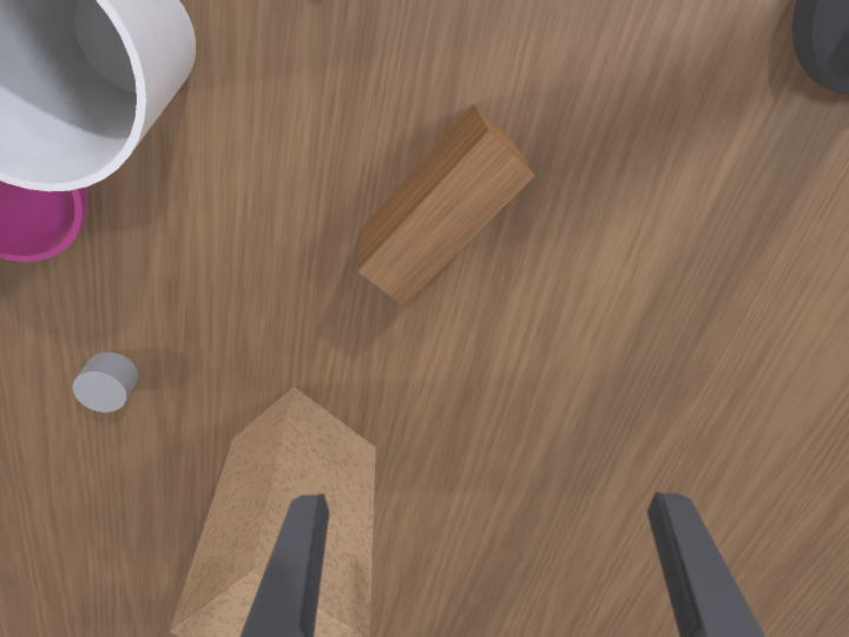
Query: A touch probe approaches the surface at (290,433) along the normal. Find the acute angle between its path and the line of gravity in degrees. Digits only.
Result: 90
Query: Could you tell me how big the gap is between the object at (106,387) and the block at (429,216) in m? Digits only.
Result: 0.178
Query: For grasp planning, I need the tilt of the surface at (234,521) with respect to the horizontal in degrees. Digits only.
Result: 90
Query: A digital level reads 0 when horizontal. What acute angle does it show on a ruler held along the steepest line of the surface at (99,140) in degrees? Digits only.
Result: 83
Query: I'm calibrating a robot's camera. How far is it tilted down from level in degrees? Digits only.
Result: 59
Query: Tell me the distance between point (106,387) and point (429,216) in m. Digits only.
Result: 0.236
